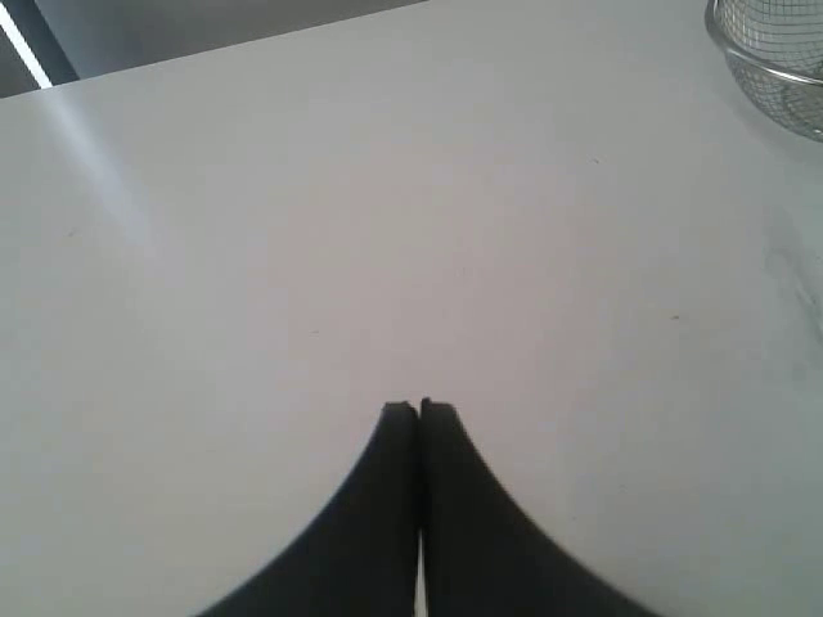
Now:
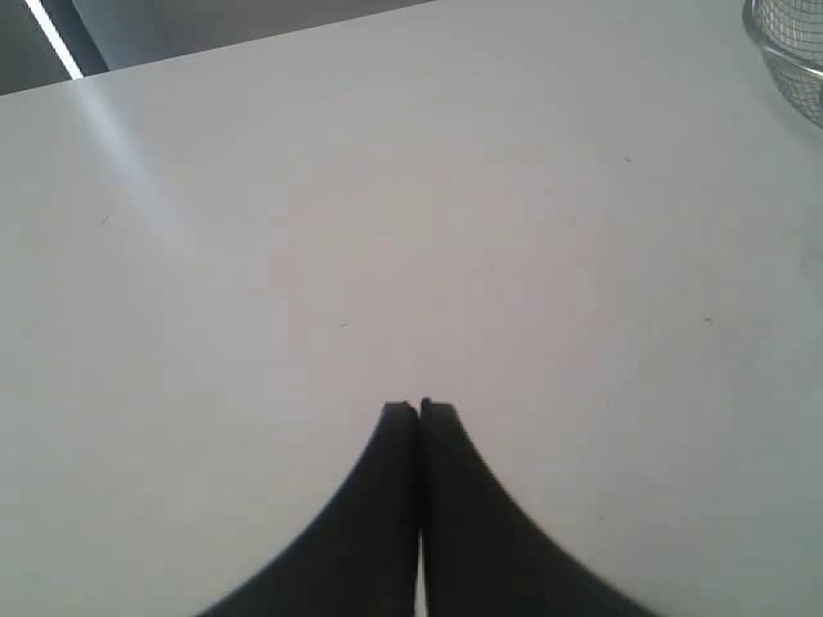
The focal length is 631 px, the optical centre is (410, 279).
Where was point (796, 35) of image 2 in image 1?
[758, 36]
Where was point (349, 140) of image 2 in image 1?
[323, 146]
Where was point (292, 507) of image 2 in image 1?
[272, 513]
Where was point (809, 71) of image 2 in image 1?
[769, 71]
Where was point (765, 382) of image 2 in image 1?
[733, 375]
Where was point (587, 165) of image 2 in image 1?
[558, 166]
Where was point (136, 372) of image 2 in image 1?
[111, 382]
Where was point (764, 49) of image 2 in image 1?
[727, 51]
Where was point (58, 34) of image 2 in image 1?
[26, 43]
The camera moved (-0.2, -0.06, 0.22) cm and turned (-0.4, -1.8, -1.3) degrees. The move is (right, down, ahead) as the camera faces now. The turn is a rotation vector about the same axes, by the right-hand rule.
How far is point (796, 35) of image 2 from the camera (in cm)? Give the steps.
Same point in image 1: (758, 36)
Lens distortion: small
Without the rotation = (758, 36) rotated by (0.4, 1.8, 1.3) degrees = (791, 35)
Shift in x = 791 - 796 = -5 px, too small to triangulate
Estimated depth: about 41.0 cm
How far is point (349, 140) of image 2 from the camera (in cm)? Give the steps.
Same point in image 1: (323, 146)
Lens distortion: small
Without the rotation = (323, 146) rotated by (0.4, 1.8, 1.3) degrees = (346, 140)
Shift in x = 346 - 349 = -3 px, too small to triangulate
Estimated depth: about 47.7 cm
